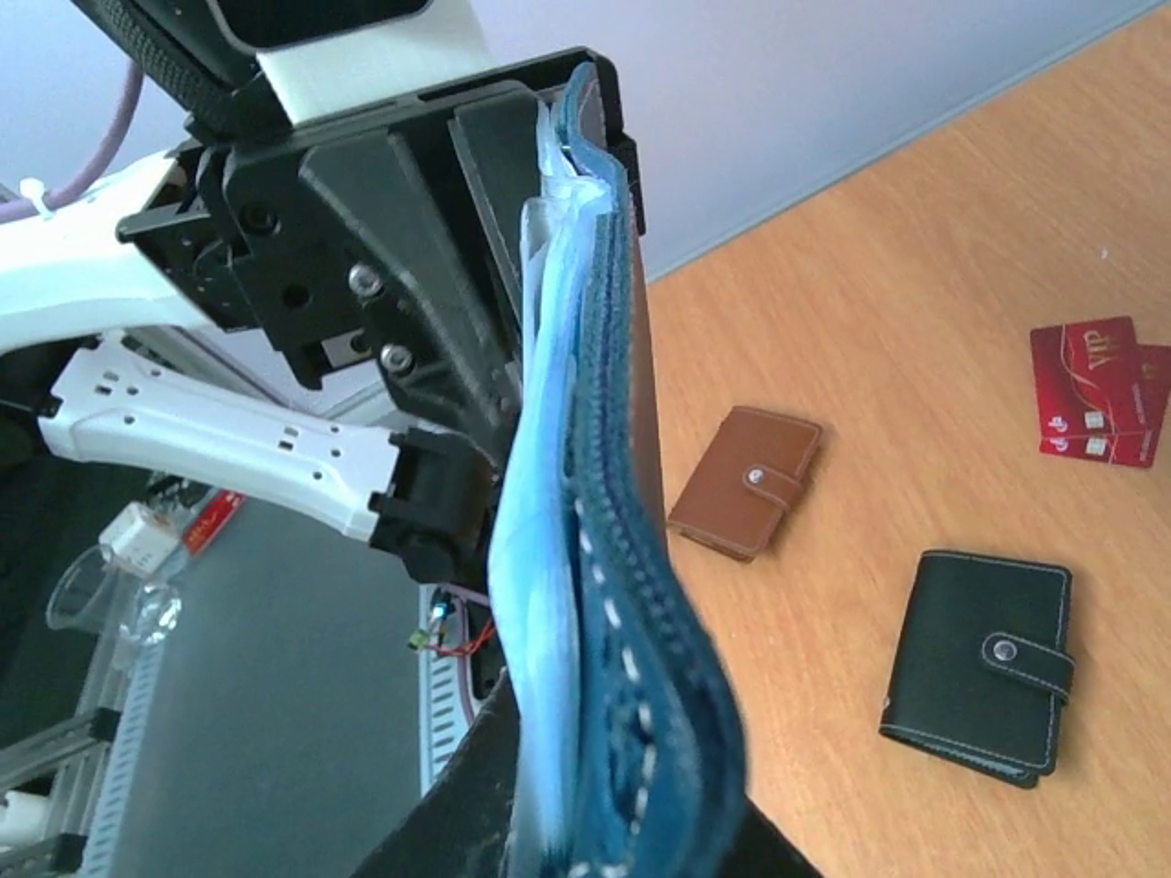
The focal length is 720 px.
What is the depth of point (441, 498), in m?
0.458
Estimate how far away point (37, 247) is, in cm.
29.6
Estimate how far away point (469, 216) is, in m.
0.167
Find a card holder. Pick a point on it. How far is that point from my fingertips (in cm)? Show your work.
Where the fingertips would meet: at (584, 688), depth ≈ 9.5 cm
Card holder: at (981, 677), depth ≈ 35.8 cm
Ahead = object depth - fingertip depth = 35.8 - 9.5 = 26.3 cm
Right of the fingertips ≈ 20.1 cm
Down from the fingertips ≈ 8.9 cm
Distance = √(ahead² + right² + down²) = √(26.3² + 20.1² + 8.9²) = 34.3 cm
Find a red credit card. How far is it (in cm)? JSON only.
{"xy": [1128, 449], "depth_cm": 40.0}
